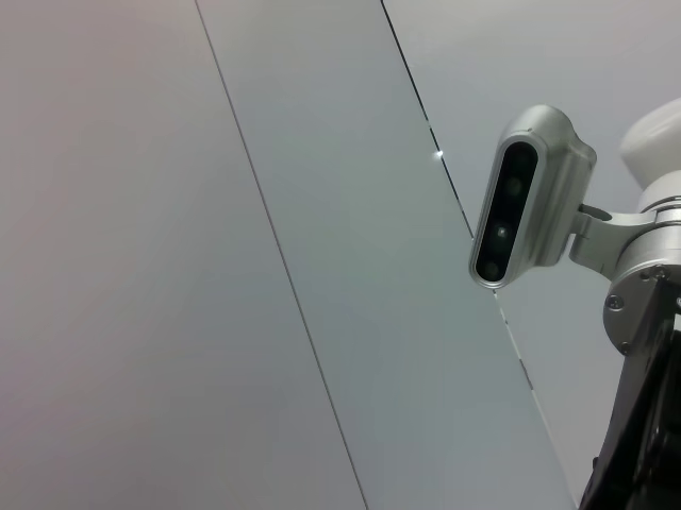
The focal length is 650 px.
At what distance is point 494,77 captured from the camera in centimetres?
92.6

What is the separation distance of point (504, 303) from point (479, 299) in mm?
53

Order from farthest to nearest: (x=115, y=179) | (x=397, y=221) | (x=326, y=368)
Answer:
(x=397, y=221)
(x=326, y=368)
(x=115, y=179)

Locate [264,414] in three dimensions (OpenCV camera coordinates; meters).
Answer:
(-0.059, 0.135, 0.559)

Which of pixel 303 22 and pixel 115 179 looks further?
pixel 303 22

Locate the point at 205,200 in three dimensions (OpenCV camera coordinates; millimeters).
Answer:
(-118, -54, 600)

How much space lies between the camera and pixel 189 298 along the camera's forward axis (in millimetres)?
545

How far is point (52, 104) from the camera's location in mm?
513

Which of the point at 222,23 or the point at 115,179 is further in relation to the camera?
the point at 222,23

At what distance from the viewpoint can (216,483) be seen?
1.639 feet

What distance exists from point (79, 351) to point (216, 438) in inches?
5.09

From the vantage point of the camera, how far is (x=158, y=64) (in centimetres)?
61.9

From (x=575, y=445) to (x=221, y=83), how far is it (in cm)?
67.1

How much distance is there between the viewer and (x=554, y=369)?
0.920 meters

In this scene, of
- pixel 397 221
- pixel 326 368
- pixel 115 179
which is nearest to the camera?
pixel 115 179

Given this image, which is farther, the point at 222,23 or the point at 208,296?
the point at 222,23

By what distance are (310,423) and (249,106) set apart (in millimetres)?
338

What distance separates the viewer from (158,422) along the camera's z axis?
48.1cm

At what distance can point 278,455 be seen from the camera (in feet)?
1.820

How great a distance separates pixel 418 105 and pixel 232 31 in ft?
1.209

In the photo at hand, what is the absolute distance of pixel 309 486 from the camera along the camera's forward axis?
568 millimetres

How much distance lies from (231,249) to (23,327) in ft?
0.682

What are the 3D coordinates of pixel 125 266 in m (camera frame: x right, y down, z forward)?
(-0.163, 0.006, 0.509)
